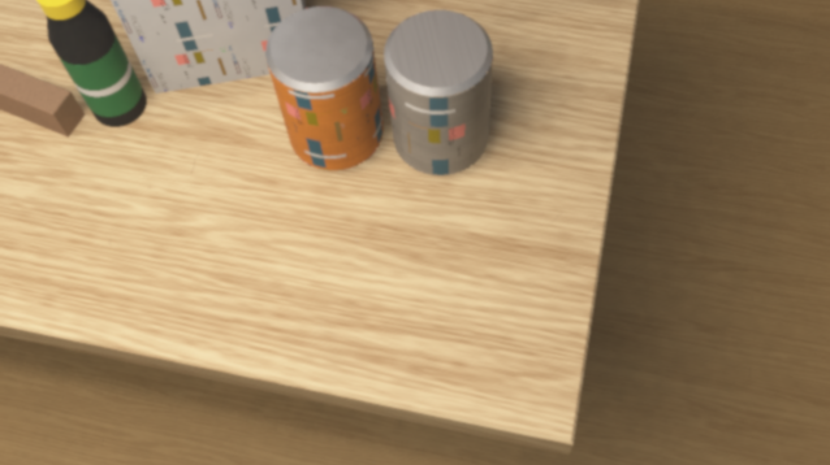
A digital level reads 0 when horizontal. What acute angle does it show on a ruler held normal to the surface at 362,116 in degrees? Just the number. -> 0
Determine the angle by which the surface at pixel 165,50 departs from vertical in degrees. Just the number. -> 0
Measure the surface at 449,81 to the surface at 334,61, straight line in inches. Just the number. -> 3.1
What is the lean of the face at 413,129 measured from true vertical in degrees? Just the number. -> 0
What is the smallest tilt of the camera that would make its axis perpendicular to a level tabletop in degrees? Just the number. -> 28
